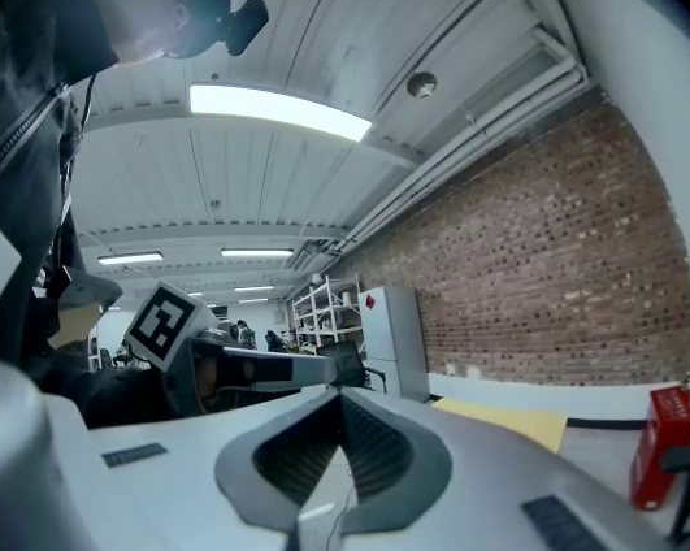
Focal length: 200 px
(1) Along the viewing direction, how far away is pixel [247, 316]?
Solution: 4.83m
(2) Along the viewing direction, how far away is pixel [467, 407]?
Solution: 0.69m
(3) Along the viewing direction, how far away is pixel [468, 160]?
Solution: 1.62m
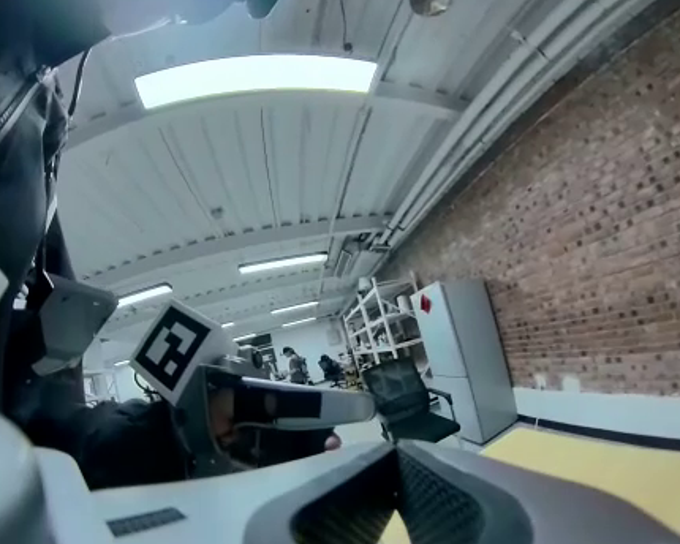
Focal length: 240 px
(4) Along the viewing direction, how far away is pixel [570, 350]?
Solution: 1.15m
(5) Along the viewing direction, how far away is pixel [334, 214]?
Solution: 3.03m
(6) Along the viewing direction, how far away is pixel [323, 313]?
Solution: 5.29m
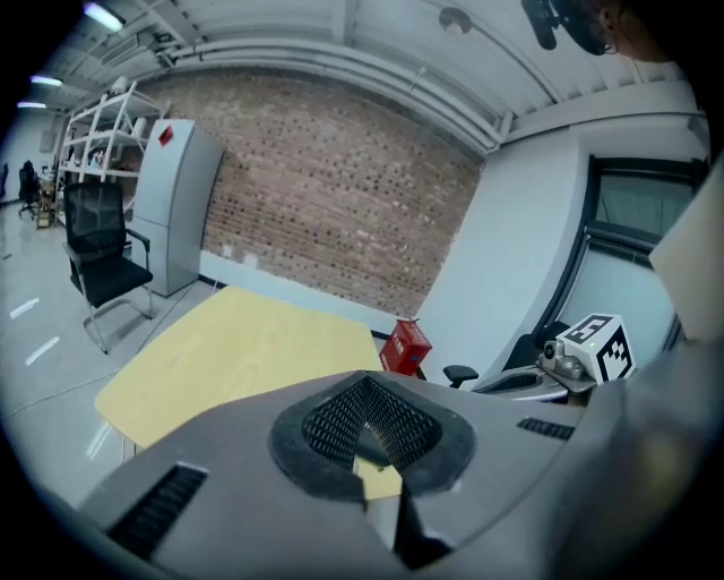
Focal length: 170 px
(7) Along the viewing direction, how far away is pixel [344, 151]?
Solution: 1.34m
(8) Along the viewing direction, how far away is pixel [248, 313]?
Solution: 0.48m
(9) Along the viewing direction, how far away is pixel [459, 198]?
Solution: 1.63m
